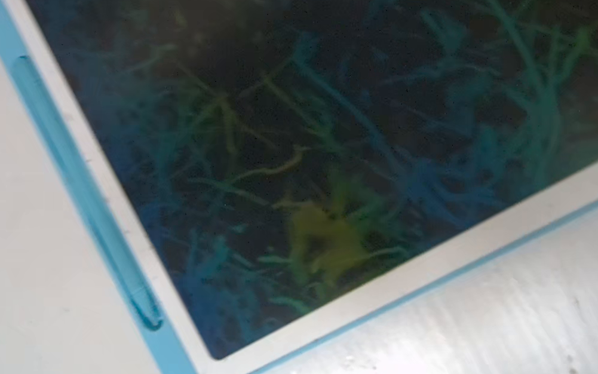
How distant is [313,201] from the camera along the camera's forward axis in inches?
5.72

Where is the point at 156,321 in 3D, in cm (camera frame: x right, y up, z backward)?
(-5.9, -5.2, -16.0)

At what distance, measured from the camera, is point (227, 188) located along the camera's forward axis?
150 mm

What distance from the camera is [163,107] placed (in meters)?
0.152

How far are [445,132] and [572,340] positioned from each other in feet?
0.239

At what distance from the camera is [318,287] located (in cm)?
14.8

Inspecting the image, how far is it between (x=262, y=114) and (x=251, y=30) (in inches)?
1.12

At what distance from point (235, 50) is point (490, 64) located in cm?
8.3

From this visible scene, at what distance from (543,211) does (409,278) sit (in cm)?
4.4

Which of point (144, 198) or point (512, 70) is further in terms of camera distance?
point (144, 198)

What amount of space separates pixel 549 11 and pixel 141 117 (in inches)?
5.48

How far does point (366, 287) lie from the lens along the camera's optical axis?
145 mm

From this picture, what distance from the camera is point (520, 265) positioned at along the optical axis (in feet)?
0.471

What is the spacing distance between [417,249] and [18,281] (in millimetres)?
178

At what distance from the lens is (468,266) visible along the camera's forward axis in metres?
0.141

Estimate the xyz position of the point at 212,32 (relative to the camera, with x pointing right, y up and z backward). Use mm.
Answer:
(-33, 54, -146)

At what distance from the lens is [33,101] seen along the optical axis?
16.1cm

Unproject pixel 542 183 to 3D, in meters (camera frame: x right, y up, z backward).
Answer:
(0.071, 0.001, -0.133)

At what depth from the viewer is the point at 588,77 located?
12.9cm
